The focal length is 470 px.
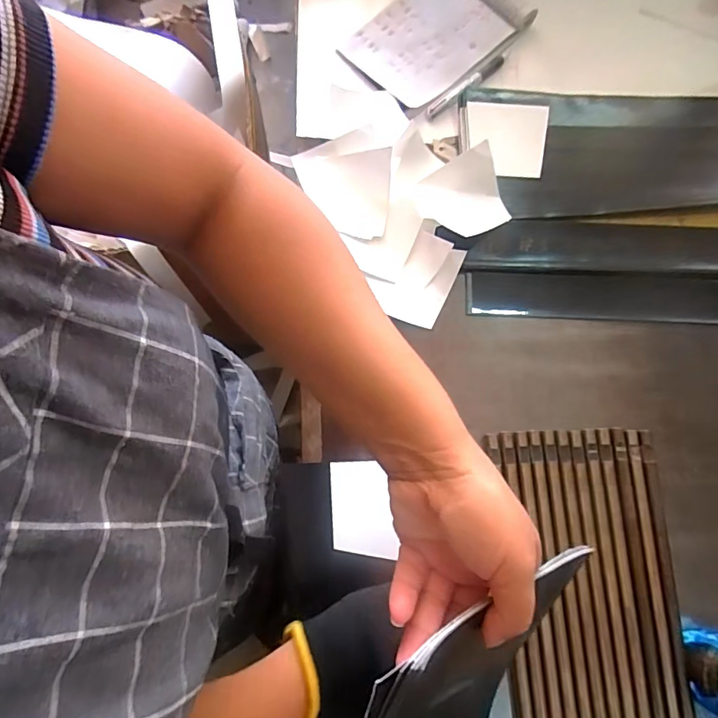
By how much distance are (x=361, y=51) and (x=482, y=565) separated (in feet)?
2.084

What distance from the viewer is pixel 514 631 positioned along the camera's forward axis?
0.244 m

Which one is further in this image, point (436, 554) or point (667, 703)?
point (667, 703)

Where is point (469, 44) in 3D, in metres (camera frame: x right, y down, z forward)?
(0.137, -0.399, 0.607)

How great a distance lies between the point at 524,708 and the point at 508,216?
0.480 m

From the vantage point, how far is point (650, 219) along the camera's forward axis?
54.6 cm

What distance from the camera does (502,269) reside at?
1.744 ft

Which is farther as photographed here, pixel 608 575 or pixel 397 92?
pixel 397 92

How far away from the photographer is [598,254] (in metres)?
0.538

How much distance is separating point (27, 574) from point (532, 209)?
1.822 feet

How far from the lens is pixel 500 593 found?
241mm

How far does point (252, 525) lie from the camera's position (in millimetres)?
364

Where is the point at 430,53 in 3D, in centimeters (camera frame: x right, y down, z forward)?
(9.0, -39.3, 61.2)

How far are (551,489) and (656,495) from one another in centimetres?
10.4

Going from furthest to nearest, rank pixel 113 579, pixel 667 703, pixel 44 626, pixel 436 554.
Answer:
pixel 667 703 → pixel 436 554 → pixel 113 579 → pixel 44 626

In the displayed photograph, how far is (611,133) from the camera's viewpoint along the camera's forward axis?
0.583 metres

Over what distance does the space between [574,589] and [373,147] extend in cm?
49.3

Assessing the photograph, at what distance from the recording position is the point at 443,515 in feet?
0.802

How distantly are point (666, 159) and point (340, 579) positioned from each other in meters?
0.587

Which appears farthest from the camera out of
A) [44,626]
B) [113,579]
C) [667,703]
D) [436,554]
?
[667,703]

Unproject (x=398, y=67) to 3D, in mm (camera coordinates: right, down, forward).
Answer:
(49, -377, 614)

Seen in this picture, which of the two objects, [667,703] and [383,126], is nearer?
[667,703]

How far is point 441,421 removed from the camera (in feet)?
0.815
